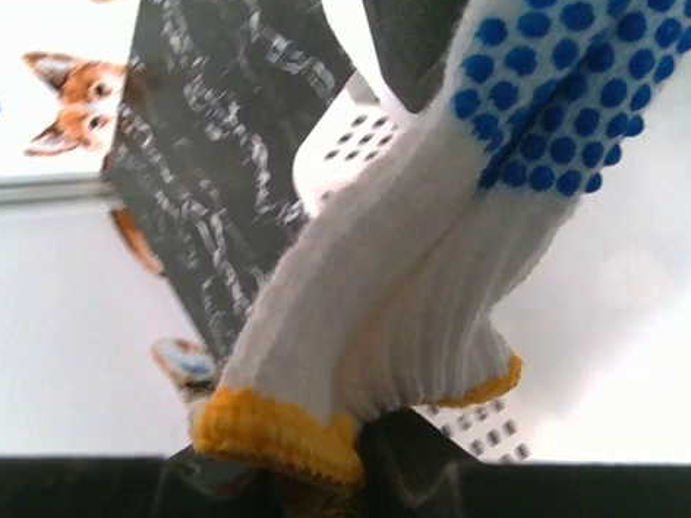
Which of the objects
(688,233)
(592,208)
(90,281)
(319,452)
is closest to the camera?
(319,452)

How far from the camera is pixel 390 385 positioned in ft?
0.313

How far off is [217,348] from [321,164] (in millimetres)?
352

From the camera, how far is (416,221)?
8.9cm

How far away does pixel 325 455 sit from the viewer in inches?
3.32

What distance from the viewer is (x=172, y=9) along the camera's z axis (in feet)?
1.899

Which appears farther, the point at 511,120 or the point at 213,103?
the point at 213,103

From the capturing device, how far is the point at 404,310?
0.093 metres

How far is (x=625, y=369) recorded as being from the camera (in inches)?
11.58

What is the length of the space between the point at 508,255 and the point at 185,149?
0.558 meters

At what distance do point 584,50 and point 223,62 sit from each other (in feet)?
1.613

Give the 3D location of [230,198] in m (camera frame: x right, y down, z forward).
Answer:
(-0.110, -0.058, 0.553)

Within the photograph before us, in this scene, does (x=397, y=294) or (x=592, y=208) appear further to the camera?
(x=592, y=208)

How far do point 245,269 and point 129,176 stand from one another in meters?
0.263

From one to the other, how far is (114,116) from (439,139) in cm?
76.5

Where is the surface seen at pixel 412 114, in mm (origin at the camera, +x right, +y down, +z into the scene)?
(16, -34, 138)

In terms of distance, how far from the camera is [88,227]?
2.555 feet

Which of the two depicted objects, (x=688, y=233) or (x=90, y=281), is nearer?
(x=688, y=233)

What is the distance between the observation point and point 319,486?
0.087 metres

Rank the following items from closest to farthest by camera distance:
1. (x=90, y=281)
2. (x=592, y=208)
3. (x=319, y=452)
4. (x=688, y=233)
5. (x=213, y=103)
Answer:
(x=319, y=452)
(x=688, y=233)
(x=592, y=208)
(x=213, y=103)
(x=90, y=281)

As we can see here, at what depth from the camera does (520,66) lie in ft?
0.266

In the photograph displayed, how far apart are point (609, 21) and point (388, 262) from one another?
4.5cm

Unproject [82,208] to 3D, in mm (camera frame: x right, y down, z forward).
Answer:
(-367, -70, 796)
